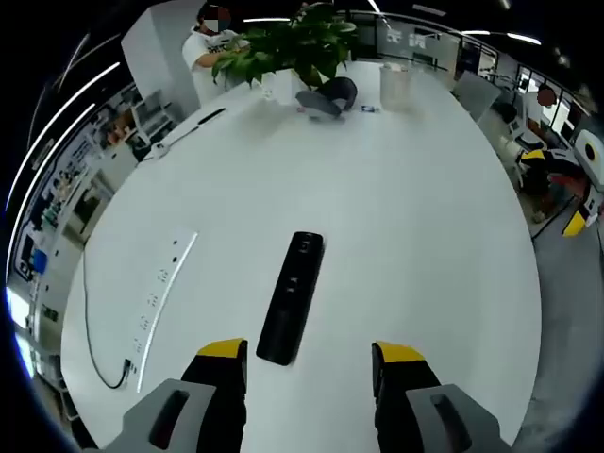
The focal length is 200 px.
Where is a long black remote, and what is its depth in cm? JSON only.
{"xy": [290, 302], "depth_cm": 20.3}
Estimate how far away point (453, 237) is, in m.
0.224
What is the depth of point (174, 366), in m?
0.177
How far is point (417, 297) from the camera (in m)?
0.195
